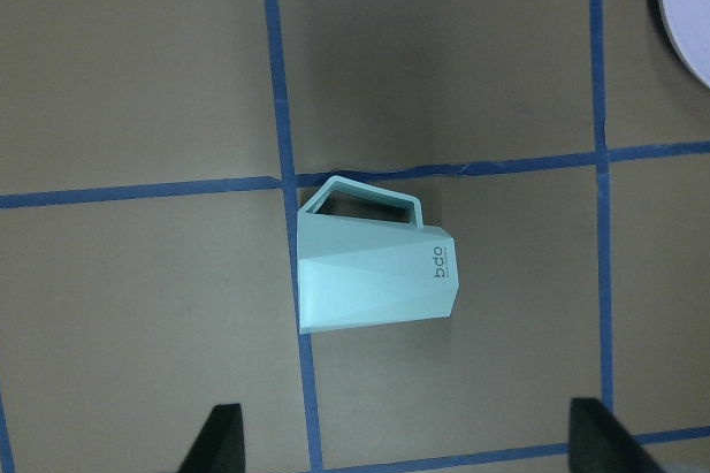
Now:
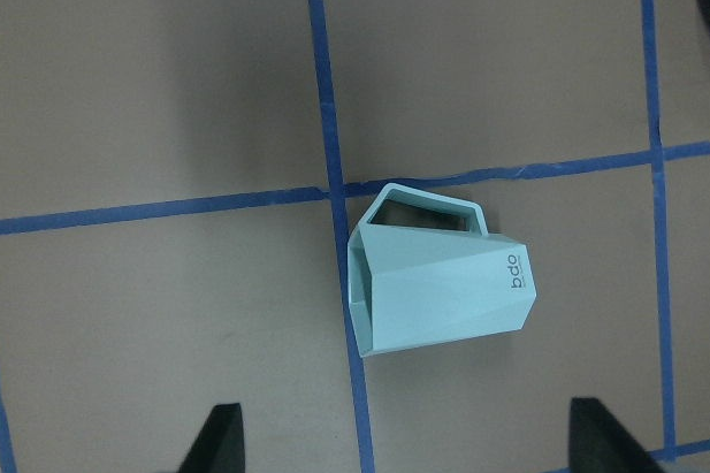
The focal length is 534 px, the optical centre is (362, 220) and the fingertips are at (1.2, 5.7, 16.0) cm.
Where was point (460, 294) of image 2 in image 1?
[386, 281]
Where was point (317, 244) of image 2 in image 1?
[270, 229]
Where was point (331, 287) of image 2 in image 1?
[283, 268]
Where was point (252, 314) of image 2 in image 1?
[210, 290]
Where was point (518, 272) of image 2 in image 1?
[442, 263]
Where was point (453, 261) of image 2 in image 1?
[380, 250]
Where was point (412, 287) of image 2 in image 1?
[339, 272]
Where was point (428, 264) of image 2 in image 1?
[356, 252]
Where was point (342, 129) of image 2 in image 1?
[294, 124]
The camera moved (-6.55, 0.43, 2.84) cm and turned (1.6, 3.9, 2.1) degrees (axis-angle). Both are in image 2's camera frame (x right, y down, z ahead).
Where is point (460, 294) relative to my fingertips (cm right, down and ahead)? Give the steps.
Same point in image 1: (386, 281)
Lens distortion: small
Without the rotation = (386, 281) rotated by (-1.6, -3.9, -2.1) degrees = (352, 296)
Shift in x = 352 - 460 = -108 px
Pixels from centre = 352 - 362 = -10 px
Depth = (focal length * move right - pixels from centre * move ahead) / shift = (534 * (-6.55) - (-10) * 2.84) / (-108) = (-3497.7 - (-28.4)) / (-108) = -3469.3 / (-108) = 32.1 cm
Right of the camera = (x - centre x) * depth / focal length = (460 - 362) * 32.1 / 534 = 5.9 cm
Down from the camera = (y - centre y) * depth / focal length = (294 - 220) * 32.1 / 534 = 4.4 cm
Offset = (right, down, depth) - fingertips = (5.9, 4.4, 32.1) - (1.2, 5.7, 16.0) = (4.7, -1.3, 16.1) cm
Would the fingertips close on that exact spot? no
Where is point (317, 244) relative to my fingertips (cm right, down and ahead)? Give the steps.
Same point in image 1: (270, 229)
Lens distortion: small
Without the rotation = (270, 229) rotated by (-1.6, -3.9, -2.1) degrees = (233, 248)
Shift in x = 233 - 317 = -84 px
Pixels from centre = 233 - 362 = -129 px
Depth = (focal length * move right - pixels from centre * move ahead) / shift = (534 * (-6.55) - (-129) * 2.84) / (-84) = (-3497.7 - (-366.36)) / (-84) = -3131.34 / (-84) = 37.3 cm
Right of the camera = (x - centre x) * depth / focal length = (317 - 362) * 37.3 / 534 = -3.1 cm
Down from the camera = (y - centre y) * depth / focal length = (244 - 220) * 37.3 / 534 = 1.7 cm
Offset = (right, down, depth) - fingertips = (-3.1, 1.7, 37.3) - (1.2, 5.7, 16.0) = (-4.3, -4.0, 21.3) cm
Would the fingertips close on that exact spot? no
